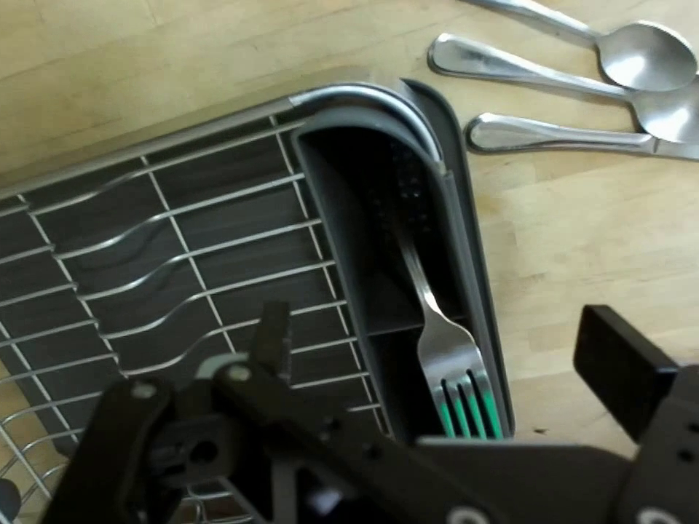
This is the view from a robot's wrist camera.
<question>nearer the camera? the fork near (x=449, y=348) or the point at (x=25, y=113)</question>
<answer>the fork near (x=449, y=348)</answer>
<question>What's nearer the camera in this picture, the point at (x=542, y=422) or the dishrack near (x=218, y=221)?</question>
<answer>the dishrack near (x=218, y=221)</answer>
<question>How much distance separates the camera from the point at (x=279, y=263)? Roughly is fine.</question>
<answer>approx. 36 centimeters</answer>
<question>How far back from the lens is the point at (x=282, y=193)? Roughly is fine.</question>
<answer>approx. 34 centimeters</answer>
